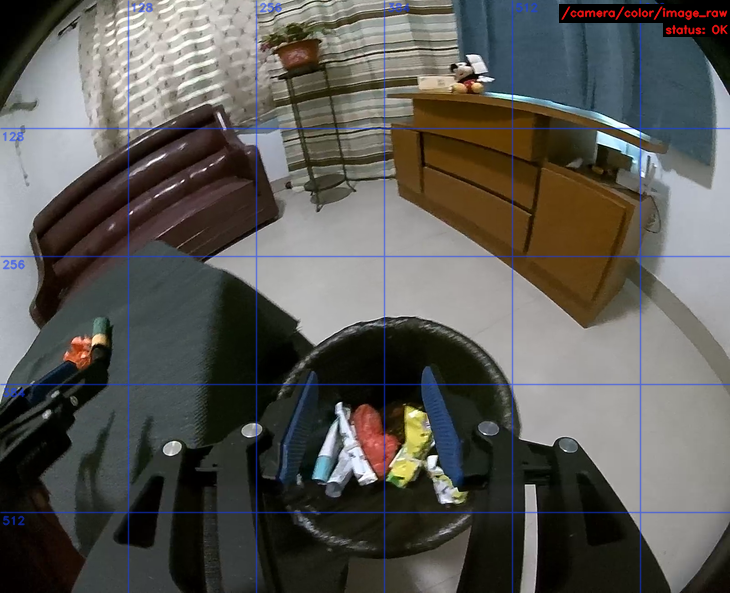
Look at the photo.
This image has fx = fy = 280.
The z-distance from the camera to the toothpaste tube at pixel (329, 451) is 28.2 centimetres.
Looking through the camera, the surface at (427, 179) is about 131.3 centimetres away.
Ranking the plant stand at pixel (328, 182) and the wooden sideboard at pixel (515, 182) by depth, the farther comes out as the plant stand.
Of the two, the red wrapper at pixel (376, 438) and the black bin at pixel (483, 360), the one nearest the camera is the black bin.
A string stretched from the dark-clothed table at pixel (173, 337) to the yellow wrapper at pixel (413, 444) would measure 25.5 centimetres.
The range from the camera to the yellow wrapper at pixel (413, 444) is 26.7 centimetres.
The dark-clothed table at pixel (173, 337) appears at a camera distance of 20.2 centimetres.
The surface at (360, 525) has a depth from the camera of 19.5 centimetres.
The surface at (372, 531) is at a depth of 18.5 centimetres.
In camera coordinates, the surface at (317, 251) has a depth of 137.7 centimetres.
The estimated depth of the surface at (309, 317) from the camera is 105.2 centimetres.
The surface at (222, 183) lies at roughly 158.9 centimetres from the camera.
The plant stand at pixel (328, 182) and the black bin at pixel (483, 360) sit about 179.2 centimetres from each other.
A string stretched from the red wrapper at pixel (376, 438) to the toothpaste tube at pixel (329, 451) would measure 5.6 centimetres.
